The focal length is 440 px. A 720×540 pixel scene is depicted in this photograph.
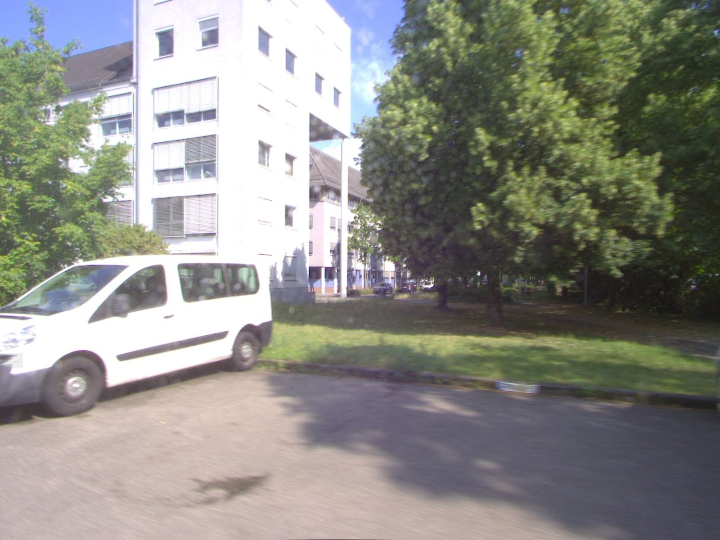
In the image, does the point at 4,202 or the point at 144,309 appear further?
the point at 4,202

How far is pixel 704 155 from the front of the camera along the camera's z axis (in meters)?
12.0

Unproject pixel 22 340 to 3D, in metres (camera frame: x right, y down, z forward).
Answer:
(-3.90, 0.78, 4.88)

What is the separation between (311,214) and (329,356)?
45.5 m

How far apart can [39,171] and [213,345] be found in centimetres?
802

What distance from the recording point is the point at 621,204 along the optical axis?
10.1 metres

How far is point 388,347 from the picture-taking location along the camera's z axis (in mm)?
9206

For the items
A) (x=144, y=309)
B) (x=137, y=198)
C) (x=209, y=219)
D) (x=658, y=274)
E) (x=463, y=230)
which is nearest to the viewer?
(x=144, y=309)

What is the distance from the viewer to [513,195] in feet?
33.0

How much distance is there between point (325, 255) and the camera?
5248 centimetres

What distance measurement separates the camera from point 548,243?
36.0 feet

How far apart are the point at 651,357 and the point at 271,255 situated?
67.4 ft

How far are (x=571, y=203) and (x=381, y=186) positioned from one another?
5.00 m

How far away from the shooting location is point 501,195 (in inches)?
407

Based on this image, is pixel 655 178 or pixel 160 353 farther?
pixel 655 178

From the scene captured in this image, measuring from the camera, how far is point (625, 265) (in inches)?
470

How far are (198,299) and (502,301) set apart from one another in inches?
922

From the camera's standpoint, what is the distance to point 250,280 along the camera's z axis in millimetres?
8448

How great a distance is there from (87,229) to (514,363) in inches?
458

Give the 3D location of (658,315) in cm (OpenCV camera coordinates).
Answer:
(1342, 196, 2066)

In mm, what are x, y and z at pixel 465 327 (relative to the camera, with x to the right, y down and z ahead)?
(3511, 1851, 15033)

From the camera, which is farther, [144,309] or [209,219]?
[209,219]

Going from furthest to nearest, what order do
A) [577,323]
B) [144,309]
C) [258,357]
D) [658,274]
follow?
[658,274] > [577,323] > [258,357] > [144,309]
